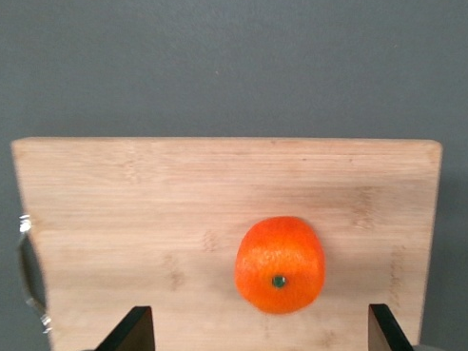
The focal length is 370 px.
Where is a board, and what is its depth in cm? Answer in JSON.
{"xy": [149, 204], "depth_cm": 29.7}
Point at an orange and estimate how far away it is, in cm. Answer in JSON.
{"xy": [280, 264], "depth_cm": 25.0}
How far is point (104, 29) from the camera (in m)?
0.273
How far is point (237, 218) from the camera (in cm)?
29.9
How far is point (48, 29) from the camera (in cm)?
27.3
